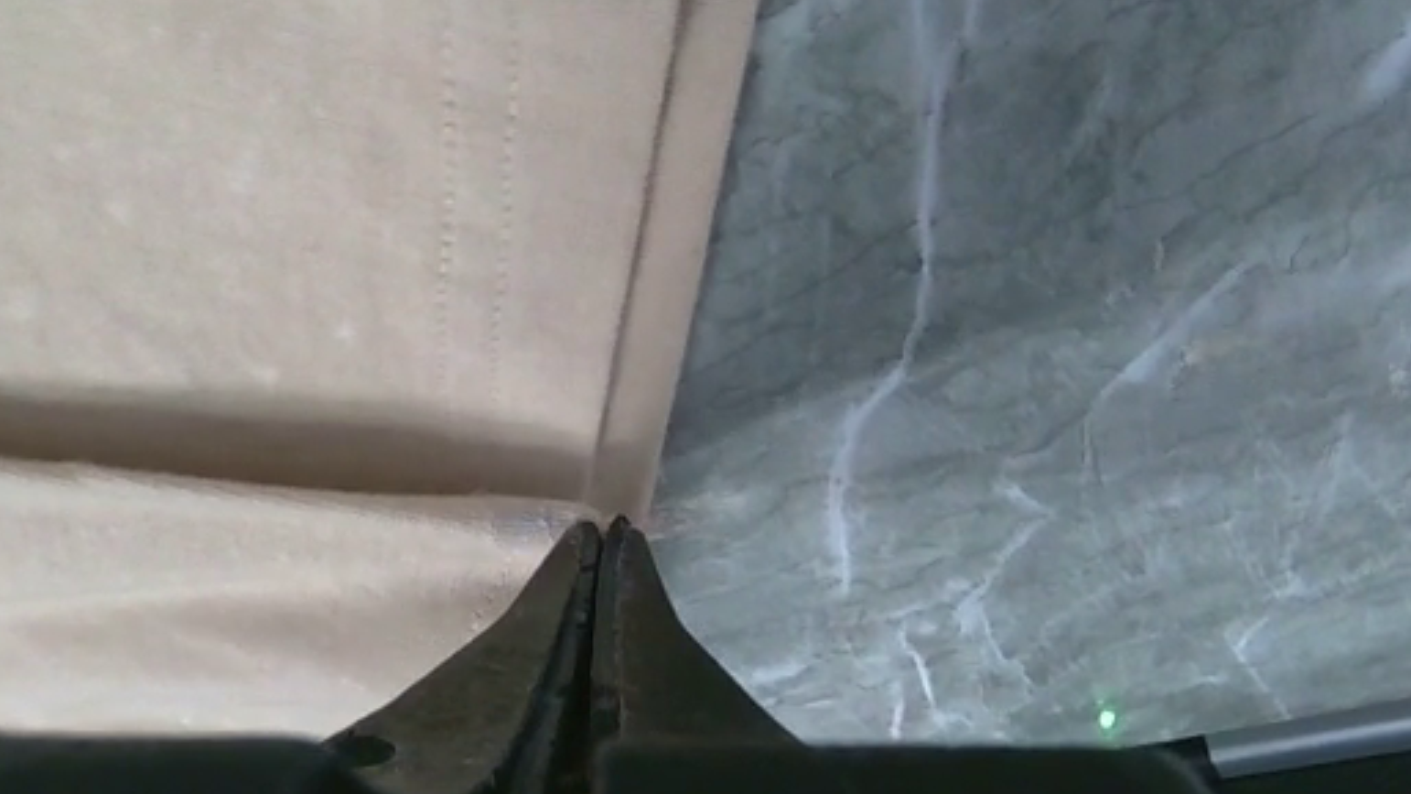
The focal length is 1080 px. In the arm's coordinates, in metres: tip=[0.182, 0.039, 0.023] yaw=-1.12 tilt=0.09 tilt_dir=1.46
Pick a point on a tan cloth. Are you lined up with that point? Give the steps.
Tan cloth: at (251, 122)
Spot straight below the gripper: (613, 478)
Gap right in the picture ≈ -0.038 m
Gap up in the picture ≈ 0.057 m
Picture right, in the arm's axes = (cos(yaw), sin(yaw)) = (cos(-1.12), sin(-1.12)) = (0.436, -0.900)
Picture up, in the arm's axes = (-sin(yaw), cos(yaw)) = (0.900, 0.436)
Move = gap right × picture right + gap up × picture up = -0.038 × (0.436, -0.900) + 0.057 × (0.900, 0.436) = (0.035, 0.059) m
New position = tip + move = (0.182, 0.039) + (0.035, 0.059) = (0.217, 0.098) m
Distance to move = √(0.035² + 0.059²) = 0.069 m
Lined up (within 0.02 m)? 0.069 ≥ 0.02, so no
